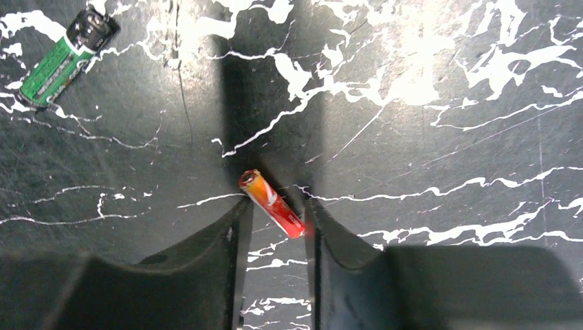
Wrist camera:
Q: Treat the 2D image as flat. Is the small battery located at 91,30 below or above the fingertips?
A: Above
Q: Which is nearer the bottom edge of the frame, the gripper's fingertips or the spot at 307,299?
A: The spot at 307,299
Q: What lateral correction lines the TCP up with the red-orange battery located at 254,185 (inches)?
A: Left: 0.4 in
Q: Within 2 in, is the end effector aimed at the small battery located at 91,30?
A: No
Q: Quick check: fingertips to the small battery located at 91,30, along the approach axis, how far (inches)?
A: Approx. 0.6 in
